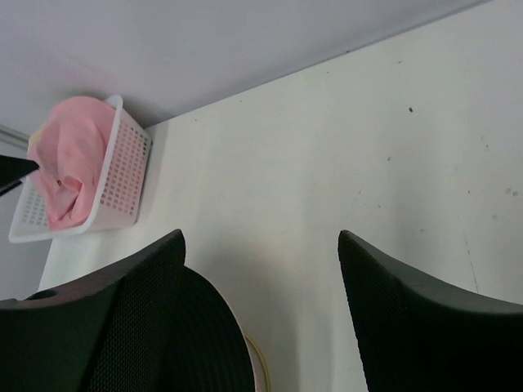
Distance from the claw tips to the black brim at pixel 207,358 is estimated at 16.4 centimetres.
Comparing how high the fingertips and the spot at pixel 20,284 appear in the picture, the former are higher.
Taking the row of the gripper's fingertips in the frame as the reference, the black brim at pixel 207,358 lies below it.
